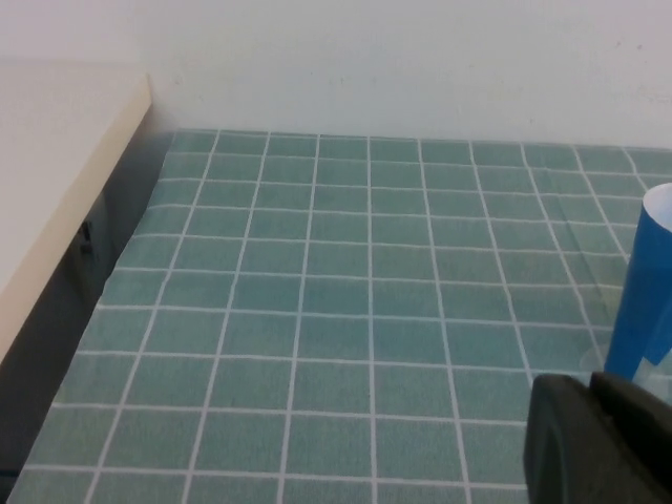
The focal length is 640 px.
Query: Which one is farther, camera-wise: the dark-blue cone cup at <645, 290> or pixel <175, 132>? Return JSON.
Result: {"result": "pixel <175, 132>"}
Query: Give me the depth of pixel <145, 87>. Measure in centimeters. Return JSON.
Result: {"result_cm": 58.5}
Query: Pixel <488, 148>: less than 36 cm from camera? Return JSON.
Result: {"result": false}
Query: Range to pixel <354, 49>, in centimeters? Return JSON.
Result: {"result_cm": 56.3}
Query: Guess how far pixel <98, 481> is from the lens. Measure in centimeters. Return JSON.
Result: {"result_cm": 32.3}
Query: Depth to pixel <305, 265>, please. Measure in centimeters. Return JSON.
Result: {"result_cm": 46.1}
